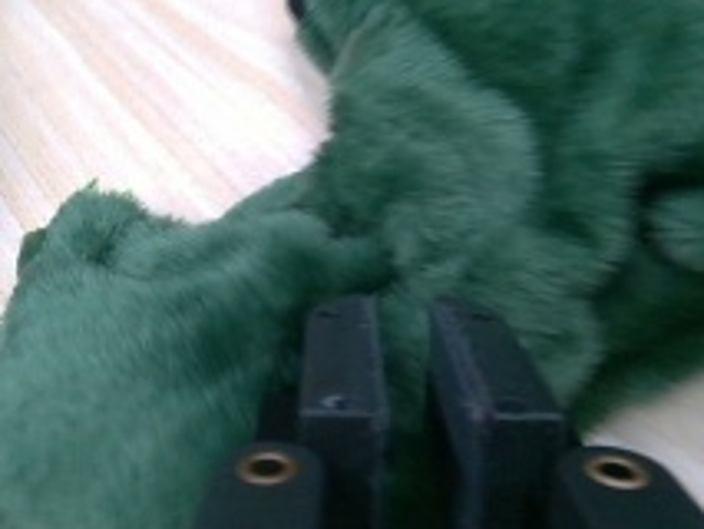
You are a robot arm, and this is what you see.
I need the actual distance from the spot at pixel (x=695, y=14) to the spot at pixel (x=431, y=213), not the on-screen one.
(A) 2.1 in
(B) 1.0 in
(A)
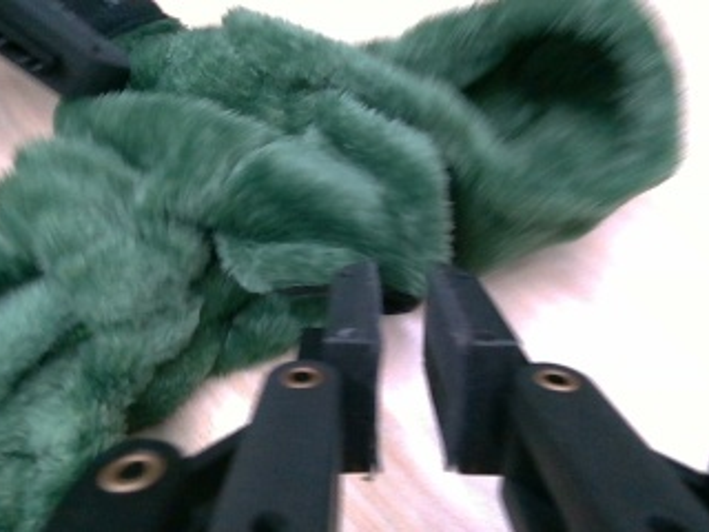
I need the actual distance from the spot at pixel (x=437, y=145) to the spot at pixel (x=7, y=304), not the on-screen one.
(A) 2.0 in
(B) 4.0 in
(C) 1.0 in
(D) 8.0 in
(B)
